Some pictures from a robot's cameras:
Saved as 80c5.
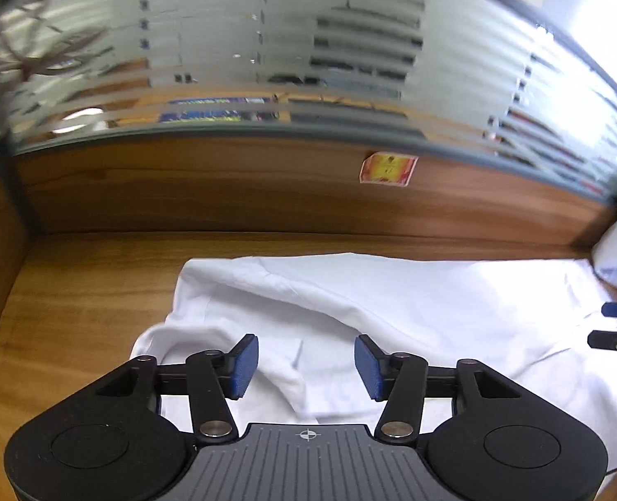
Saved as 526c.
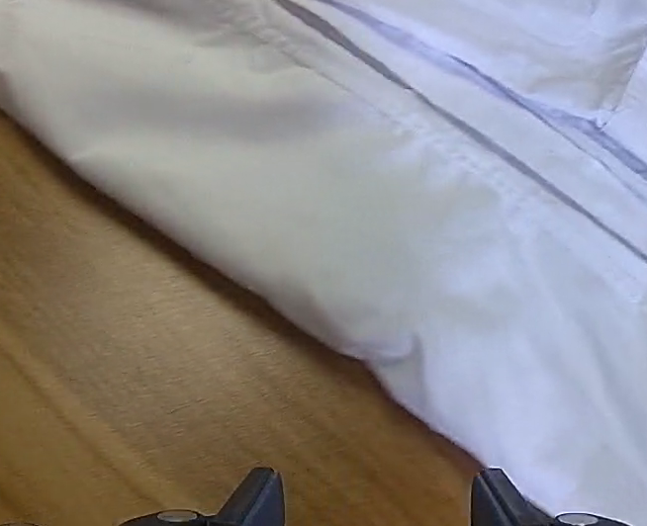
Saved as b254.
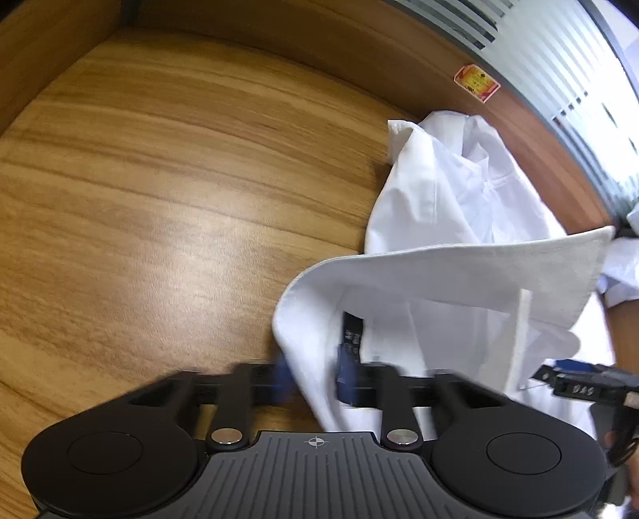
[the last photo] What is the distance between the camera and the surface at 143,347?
13.5 centimeters.

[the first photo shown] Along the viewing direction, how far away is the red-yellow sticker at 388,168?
28.8 centimeters.

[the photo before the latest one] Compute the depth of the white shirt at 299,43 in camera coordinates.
29.2 centimeters.

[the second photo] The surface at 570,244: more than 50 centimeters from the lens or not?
No.

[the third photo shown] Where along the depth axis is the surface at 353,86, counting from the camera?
33.2 centimeters.

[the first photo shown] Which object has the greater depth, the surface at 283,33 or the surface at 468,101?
The surface at 468,101.

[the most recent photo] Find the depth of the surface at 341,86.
31.8 centimeters.

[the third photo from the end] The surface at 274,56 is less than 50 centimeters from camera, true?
Yes.

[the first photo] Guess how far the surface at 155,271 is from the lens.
26.6 centimeters.

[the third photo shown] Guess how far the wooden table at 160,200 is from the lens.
17.0 centimeters.

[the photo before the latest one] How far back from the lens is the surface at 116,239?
25.9 centimeters.

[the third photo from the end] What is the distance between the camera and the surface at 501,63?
22.6 centimeters.

